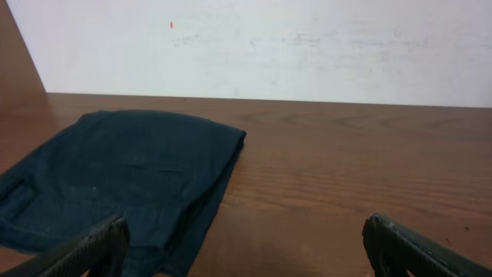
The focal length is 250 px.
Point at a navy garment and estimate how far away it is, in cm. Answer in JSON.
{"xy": [137, 165], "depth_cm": 31.7}
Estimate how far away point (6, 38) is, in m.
0.531
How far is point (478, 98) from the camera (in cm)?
58.2
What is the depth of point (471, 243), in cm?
27.8
